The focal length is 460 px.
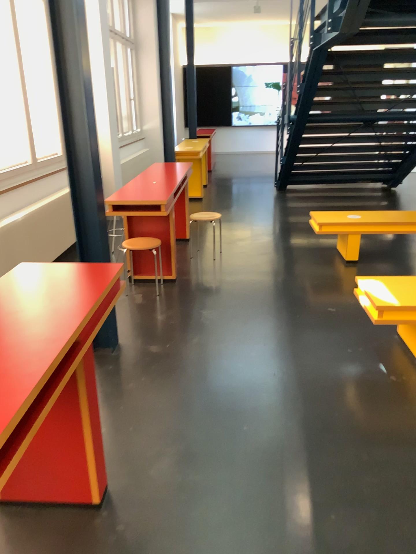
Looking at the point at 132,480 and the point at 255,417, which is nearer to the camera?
the point at 132,480

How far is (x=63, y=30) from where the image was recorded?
2.54m

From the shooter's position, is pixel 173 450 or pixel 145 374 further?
pixel 145 374

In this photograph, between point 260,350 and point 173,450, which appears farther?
point 260,350

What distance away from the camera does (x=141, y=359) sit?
3.08 m

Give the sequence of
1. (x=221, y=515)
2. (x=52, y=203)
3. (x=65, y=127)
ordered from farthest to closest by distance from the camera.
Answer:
(x=52, y=203)
(x=65, y=127)
(x=221, y=515)

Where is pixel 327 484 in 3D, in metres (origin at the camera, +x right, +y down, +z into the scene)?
(0.53, 0.94, 2.03)

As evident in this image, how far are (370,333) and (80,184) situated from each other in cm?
226

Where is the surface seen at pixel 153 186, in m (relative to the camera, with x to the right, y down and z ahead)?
(-0.47, -0.75, 4.09)

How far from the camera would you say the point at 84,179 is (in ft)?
9.16

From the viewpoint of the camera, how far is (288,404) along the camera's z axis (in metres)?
2.58

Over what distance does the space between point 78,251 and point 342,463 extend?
1.97 metres

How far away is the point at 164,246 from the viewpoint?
170 inches

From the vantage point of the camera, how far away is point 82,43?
2.59 meters

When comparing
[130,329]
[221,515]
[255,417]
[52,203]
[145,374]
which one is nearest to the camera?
[221,515]

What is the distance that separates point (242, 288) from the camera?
4195 mm

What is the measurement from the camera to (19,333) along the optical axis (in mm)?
1529

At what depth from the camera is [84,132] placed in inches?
107

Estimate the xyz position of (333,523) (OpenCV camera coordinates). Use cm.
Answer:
(51, 101, 184)

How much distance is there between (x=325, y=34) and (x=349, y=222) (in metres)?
1.78

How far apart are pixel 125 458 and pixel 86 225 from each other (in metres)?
1.41

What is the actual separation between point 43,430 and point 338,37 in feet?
12.4

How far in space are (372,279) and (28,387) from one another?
2.45 metres
